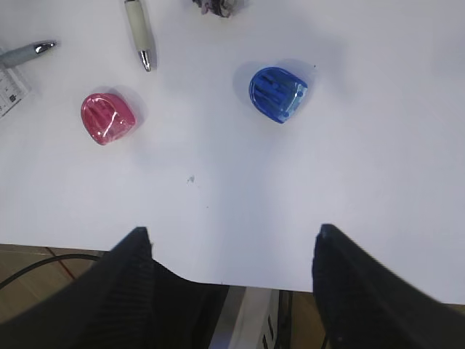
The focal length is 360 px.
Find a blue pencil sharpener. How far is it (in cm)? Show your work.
Pixel: (277, 91)
Endpoints: (253, 77), (297, 106)
Size in the image = sqrt((297 - 253)**2 + (106 - 77)**2) = 53 px
Physical size ~ 4.0 cm
Distance from the camera = focal length * physical size / size in the image = 360 * 4.0 / 53 = 27.2 cm
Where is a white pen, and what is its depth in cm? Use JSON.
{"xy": [136, 28], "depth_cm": 28.3}
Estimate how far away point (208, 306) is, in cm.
74.1
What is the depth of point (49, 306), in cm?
7.5
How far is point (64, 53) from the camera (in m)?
0.31
